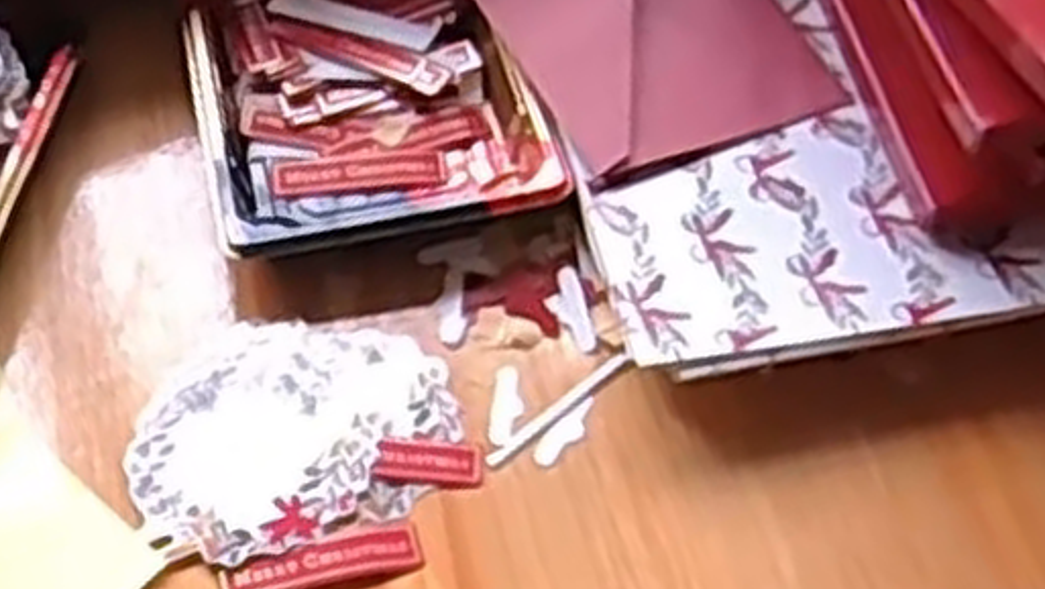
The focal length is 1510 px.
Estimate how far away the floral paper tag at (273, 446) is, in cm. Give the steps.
Edge pixels: (131, 437), (464, 437)
True span ≈ 10.1 cm
Span in pixels = 464 - 131 = 333 px
Depth = focal length * true span / span in pixels = 1510 * 10.1 / 333 = 45.8 cm
